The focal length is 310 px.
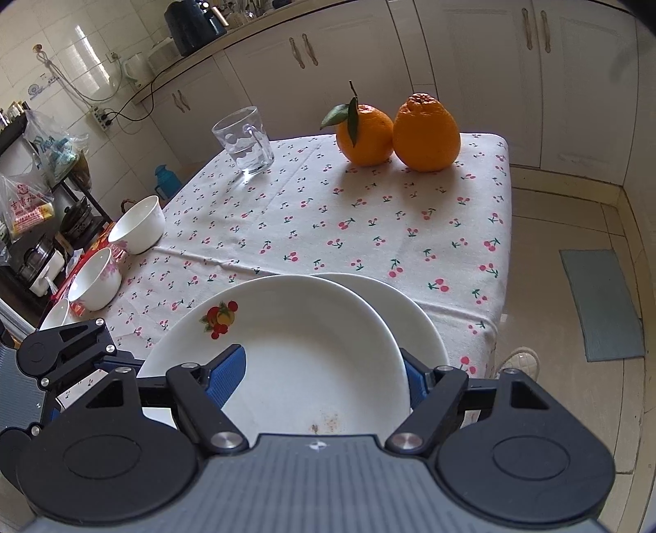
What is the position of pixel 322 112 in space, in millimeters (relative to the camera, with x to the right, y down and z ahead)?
(16, -701, 1132)

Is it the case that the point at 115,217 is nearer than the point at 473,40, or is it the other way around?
the point at 473,40

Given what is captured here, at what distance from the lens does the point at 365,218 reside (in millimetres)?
312

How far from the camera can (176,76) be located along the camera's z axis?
1182mm

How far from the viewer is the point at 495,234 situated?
0.243 meters

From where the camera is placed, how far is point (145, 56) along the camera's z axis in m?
1.243

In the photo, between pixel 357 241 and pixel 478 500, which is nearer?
pixel 478 500

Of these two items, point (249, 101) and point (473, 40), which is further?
point (249, 101)

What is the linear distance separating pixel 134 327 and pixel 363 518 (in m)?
0.383

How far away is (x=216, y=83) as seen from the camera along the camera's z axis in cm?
117.8

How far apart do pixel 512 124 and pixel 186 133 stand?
1.689 m

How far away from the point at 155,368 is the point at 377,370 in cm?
12.5

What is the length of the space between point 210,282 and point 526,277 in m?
0.852

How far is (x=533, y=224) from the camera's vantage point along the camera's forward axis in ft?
2.767

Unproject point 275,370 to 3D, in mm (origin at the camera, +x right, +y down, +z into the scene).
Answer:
(-24, 50, 167)

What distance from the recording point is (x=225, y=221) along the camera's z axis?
404 millimetres

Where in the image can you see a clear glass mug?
(244,142)

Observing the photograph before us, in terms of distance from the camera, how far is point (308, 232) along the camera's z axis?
32.8 centimetres

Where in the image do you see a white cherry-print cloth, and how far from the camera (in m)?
[369, 230], 0.299 m
